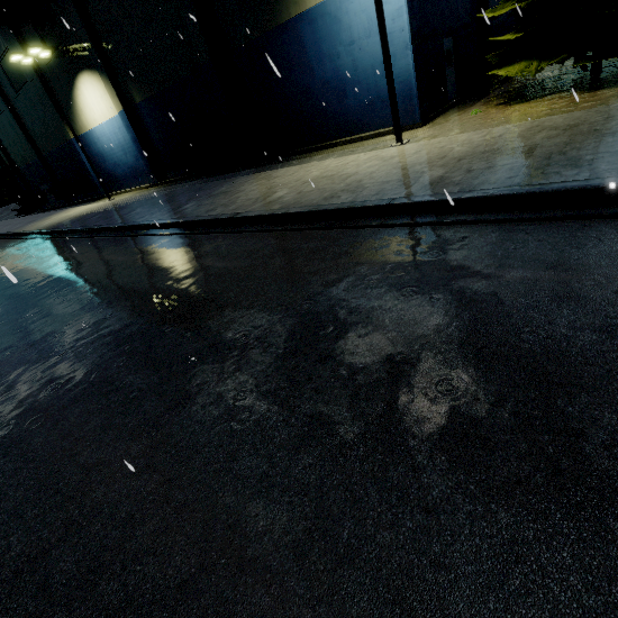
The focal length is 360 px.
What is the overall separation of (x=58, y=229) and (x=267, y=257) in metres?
17.6

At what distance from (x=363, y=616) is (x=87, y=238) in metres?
17.2

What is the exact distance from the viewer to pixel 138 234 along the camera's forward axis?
12.2 m

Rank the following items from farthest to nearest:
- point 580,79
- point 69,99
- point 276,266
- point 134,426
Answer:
point 69,99 → point 580,79 → point 276,266 → point 134,426

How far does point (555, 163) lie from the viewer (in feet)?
19.4

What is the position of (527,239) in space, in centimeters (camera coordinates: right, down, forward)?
(277, -88, 462)

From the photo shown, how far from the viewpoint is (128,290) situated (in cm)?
752

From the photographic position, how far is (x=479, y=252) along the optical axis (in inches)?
185

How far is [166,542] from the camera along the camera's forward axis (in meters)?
2.50

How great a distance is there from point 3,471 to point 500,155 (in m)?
9.08

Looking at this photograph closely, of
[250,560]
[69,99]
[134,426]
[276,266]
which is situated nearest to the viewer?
[250,560]

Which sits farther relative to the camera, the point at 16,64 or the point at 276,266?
the point at 16,64

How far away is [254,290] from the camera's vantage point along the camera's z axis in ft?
18.7

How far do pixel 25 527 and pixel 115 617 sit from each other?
1.41 m

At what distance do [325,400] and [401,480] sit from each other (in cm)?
99

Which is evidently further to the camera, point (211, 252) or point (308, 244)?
point (211, 252)

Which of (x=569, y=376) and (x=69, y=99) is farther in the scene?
(x=69, y=99)

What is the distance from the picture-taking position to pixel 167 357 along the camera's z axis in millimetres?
4654

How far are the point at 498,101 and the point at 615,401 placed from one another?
1513cm

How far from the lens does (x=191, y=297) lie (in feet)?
20.3

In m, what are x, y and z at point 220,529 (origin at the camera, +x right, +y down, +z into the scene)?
(-0.61, 1.51, 2.47)

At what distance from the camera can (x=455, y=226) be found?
559 centimetres

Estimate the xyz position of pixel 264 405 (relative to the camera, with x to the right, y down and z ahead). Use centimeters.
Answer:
(-42, 91, 340)
